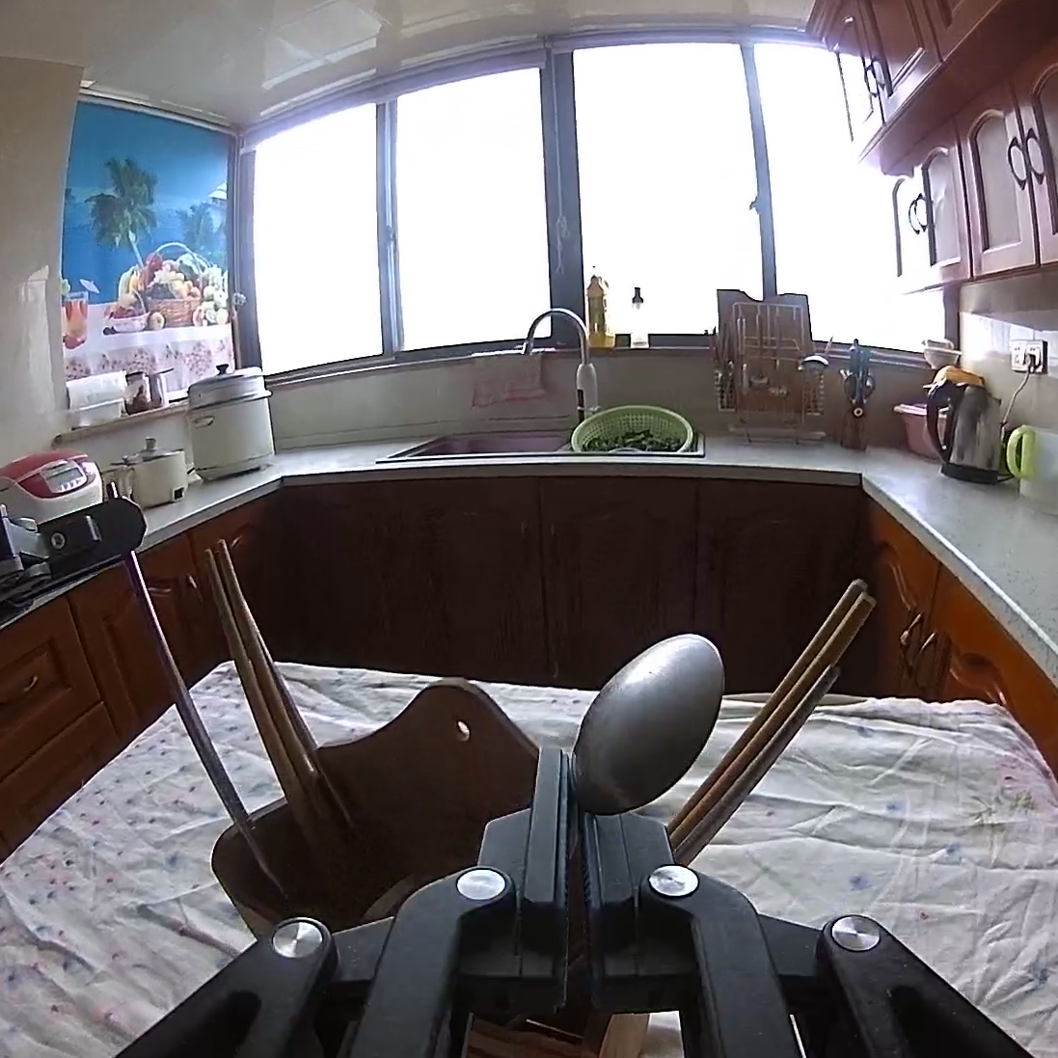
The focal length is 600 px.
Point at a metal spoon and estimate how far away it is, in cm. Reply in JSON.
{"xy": [646, 726], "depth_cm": 9.9}
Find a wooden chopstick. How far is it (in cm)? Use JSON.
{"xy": [689, 809], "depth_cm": 15.6}
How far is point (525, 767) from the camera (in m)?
0.18
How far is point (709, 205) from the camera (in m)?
1.57
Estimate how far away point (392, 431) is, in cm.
191.0
